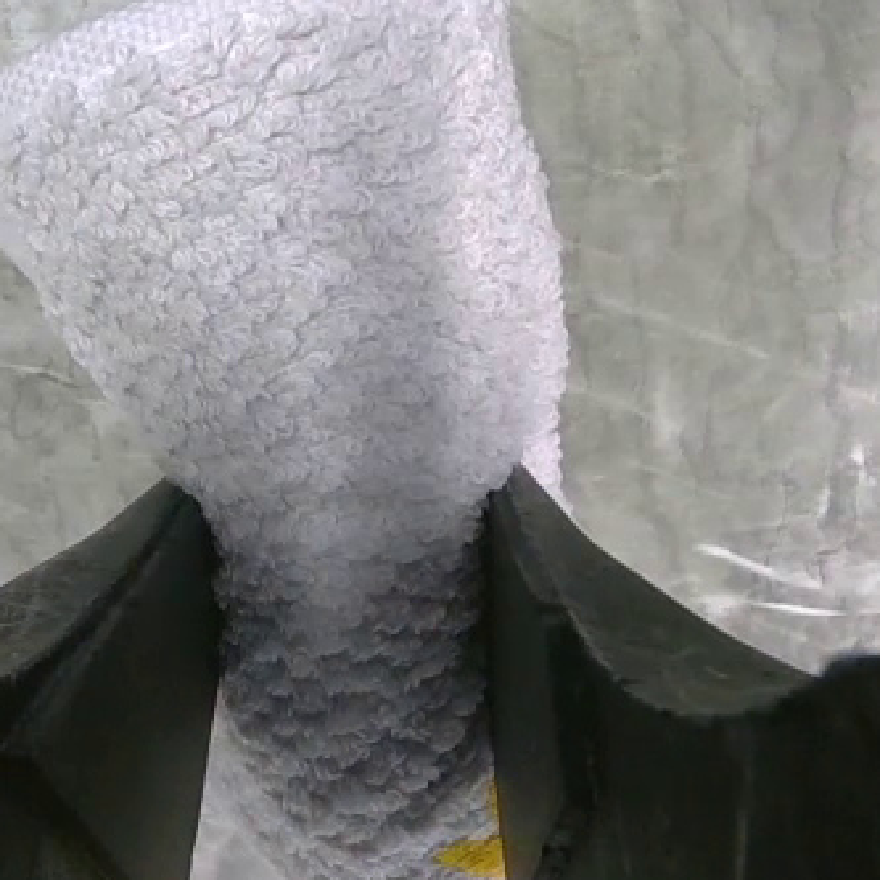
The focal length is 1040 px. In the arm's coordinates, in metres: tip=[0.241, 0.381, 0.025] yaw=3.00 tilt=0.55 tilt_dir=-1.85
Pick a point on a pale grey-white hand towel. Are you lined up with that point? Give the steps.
Pale grey-white hand towel: at (321, 244)
Where the gripper would land: (354, 472)
Offset right in the picture ~ -0.004 m
Offset up in the picture ~ 0.039 m
Picture right, in the arm's axes = (cos(yaw), sin(yaw)) = (cos(3.00), sin(3.00)) = (-0.990, 0.141)
Picture up, in the arm's axes = (-sin(yaw), cos(yaw)) = (-0.141, -0.990)
Move = offset right * picture right + offset up * picture up = -0.004 * (-0.990, 0.141) + 0.039 * (-0.141, -0.990) = (-0.002, -0.039) m
Goal = tip + move = (0.241, 0.381) + (-0.002, -0.039) = (0.239, 0.342) m
Length of the move = sqrt((-0.002)**2 + (-0.039)**2) = 0.039 m
Lined up (within 0.02 m)? 0.039 >= 0.02, so no
